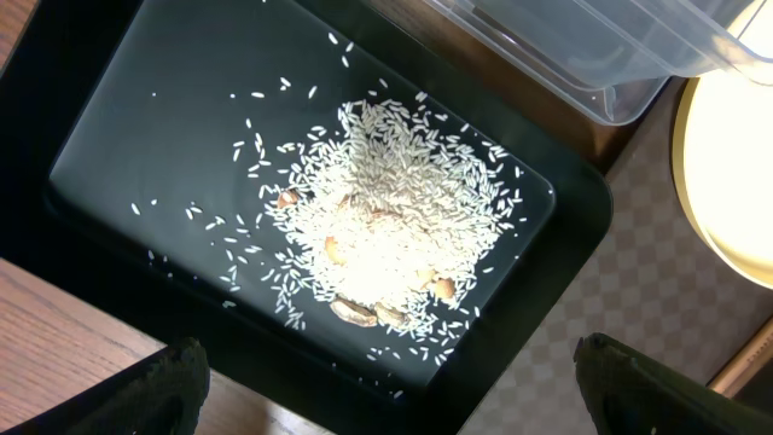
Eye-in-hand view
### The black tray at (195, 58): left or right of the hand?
Left for the black tray at (195, 58).

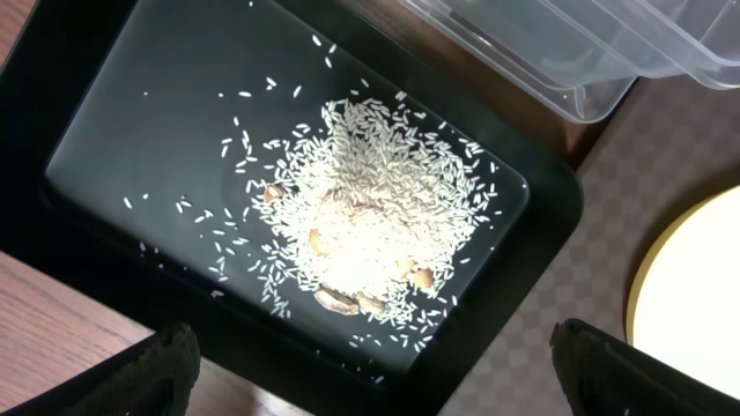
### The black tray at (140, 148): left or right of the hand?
Left for the black tray at (140, 148).

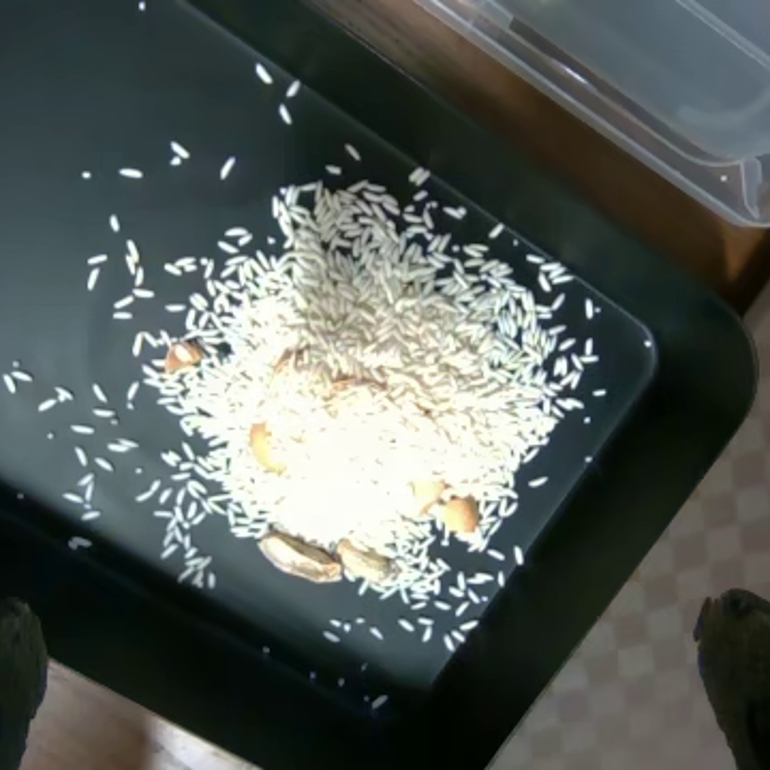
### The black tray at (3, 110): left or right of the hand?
Left for the black tray at (3, 110).

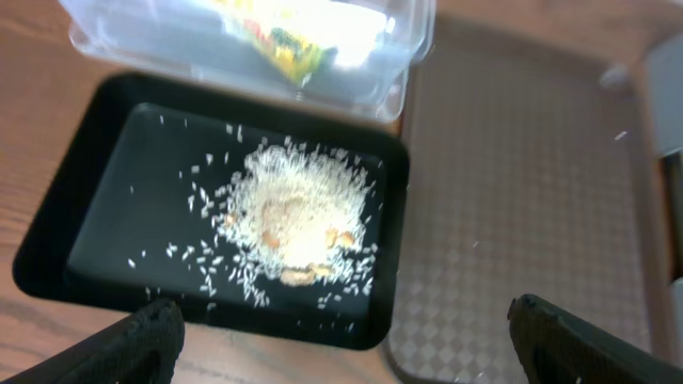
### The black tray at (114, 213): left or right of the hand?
Left for the black tray at (114, 213).

